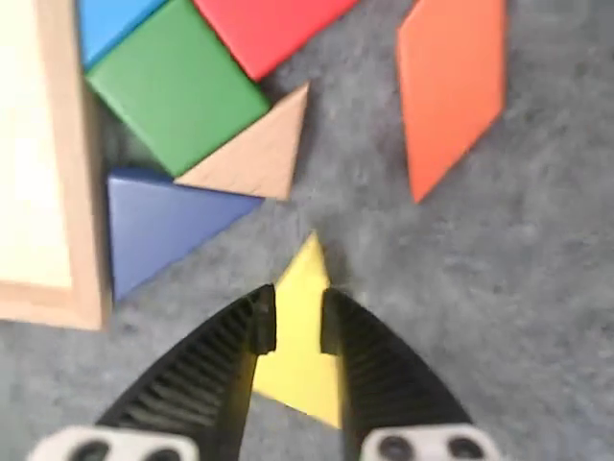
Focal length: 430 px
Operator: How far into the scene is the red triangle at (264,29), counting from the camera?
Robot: 0.116m.
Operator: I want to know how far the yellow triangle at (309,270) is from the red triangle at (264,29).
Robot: 0.076m.
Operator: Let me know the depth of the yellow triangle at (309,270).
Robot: 0.150m.
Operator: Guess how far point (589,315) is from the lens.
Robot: 0.159m.
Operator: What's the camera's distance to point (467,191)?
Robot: 0.139m.
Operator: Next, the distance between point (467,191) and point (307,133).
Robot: 0.054m.
